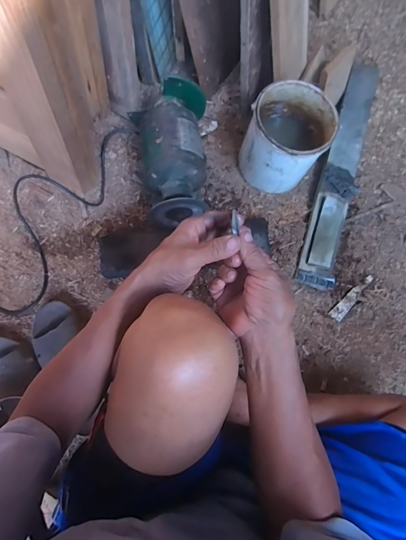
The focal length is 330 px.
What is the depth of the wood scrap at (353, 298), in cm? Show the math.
Edges: (370, 274), (333, 318)
Physical span ≈ 13.4 cm
Apparent span = √((370 − 333)² + (318 − 274)²) = 57 px
Distance from the camera = focal length × physical span ÷ apparent span = 330 × 13.4 ÷ 57 = 77.6 cm
